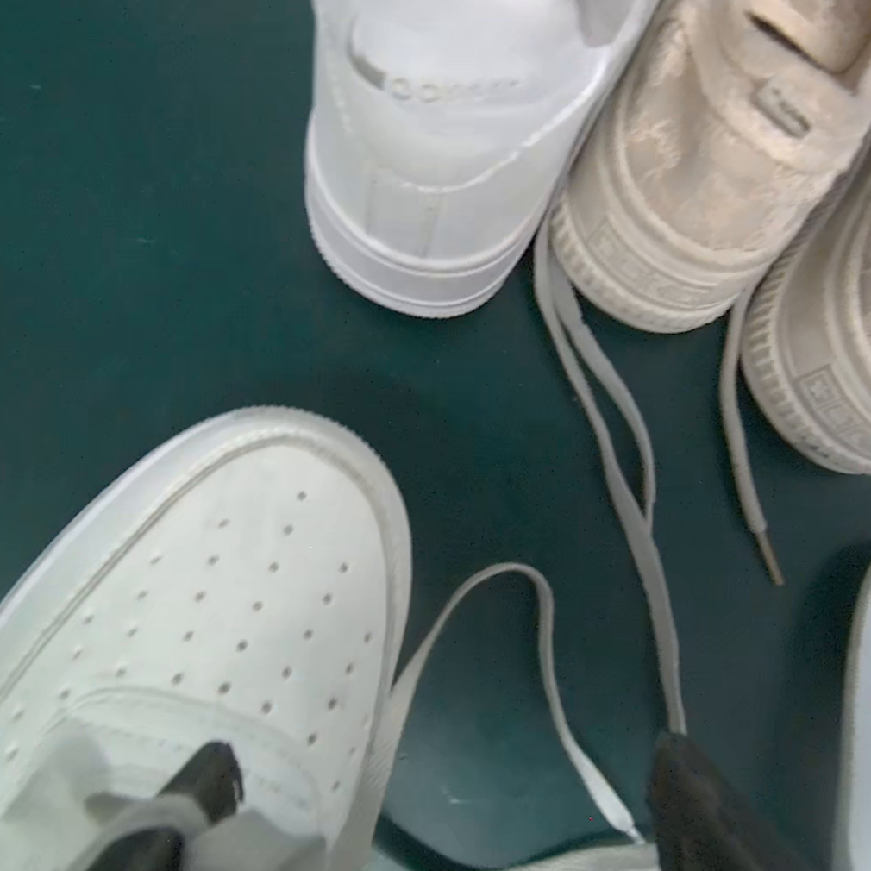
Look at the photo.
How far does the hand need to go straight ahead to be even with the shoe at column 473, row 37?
6 centimetres

